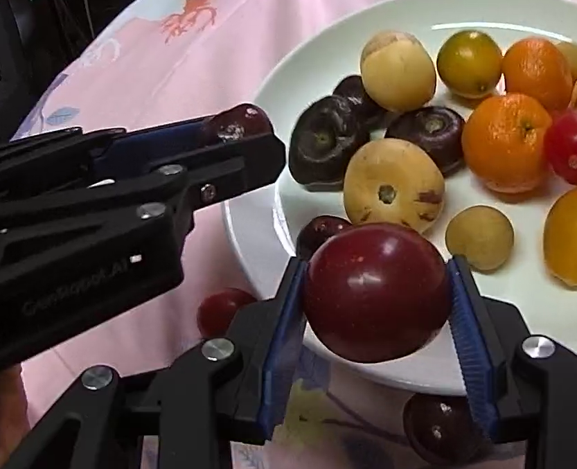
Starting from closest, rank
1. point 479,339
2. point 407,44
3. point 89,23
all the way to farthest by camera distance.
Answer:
point 479,339 → point 407,44 → point 89,23

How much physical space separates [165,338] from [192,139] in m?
0.117

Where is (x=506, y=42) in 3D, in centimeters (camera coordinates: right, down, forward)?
(13.8, -12.2, 22.7)

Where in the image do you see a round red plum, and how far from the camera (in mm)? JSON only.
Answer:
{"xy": [375, 294], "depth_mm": 97}

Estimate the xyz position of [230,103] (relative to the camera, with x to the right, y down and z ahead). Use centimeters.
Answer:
(-4.7, -9.7, 31.2)

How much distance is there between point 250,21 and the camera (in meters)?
0.371

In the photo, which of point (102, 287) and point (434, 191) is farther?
point (434, 191)

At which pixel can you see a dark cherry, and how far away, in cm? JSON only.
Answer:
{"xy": [441, 425], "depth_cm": 13.1}

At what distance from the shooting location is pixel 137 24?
0.464m

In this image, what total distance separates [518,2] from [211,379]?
0.919 feet

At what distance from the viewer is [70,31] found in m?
1.598

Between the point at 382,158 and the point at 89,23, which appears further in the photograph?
the point at 89,23

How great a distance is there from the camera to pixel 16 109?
1.670m

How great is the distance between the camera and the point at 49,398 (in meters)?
0.232

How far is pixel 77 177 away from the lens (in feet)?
0.497

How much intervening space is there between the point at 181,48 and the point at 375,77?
0.876 feet

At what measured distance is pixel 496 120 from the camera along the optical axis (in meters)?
0.164

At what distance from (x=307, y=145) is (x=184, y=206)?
11.6cm

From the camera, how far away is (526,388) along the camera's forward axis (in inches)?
2.70
